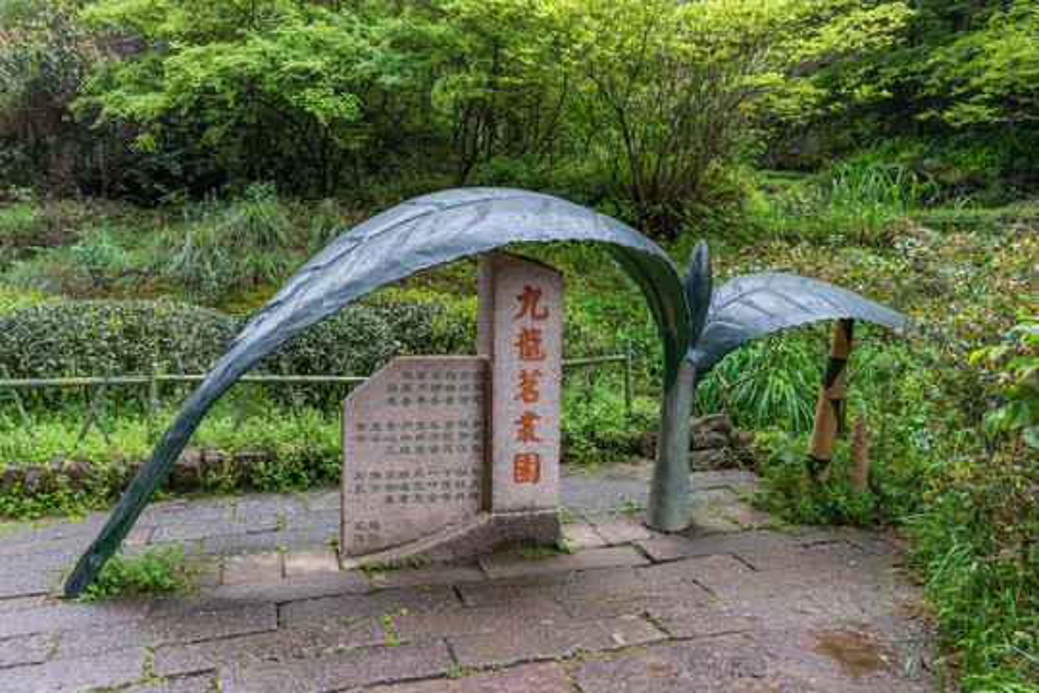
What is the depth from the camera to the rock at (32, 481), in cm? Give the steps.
Edge pixels: (35, 464), (32, 495)
Real size across the line of sight: about 21.1 cm
Size in pixels = sqrt((35 - 32)^2 + (495 - 464)^2) = 31 px
Focal length: about 760 px
Distance from the camera = focal length * real size / size in pixels = 760 * 21.1 / 31 = 517.3 cm
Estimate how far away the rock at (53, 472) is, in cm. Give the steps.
Edge pixels: (56, 456), (50, 492)
Real size across the line of sight: about 24.7 cm
Size in pixels = sqrt((56 - 50)^2 + (492 - 456)^2) = 36 px
Distance from the camera = focal length * real size / size in pixels = 760 * 24.7 / 36 = 521.4 cm
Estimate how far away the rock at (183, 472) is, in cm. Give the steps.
Edge pixels: (187, 448), (187, 492)
Real size across the line of sight: about 31.7 cm
Size in pixels = 492 - 448 = 44 px
Distance from the camera = focal length * real size / size in pixels = 760 * 31.7 / 44 = 547.5 cm
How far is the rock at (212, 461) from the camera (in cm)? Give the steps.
Edge pixels: (212, 445), (212, 475)
Real size across the line of sight: about 22.0 cm
Size in pixels = 475 - 445 = 30 px
Distance from the camera = focal length * real size / size in pixels = 760 * 22.0 / 30 = 557.3 cm
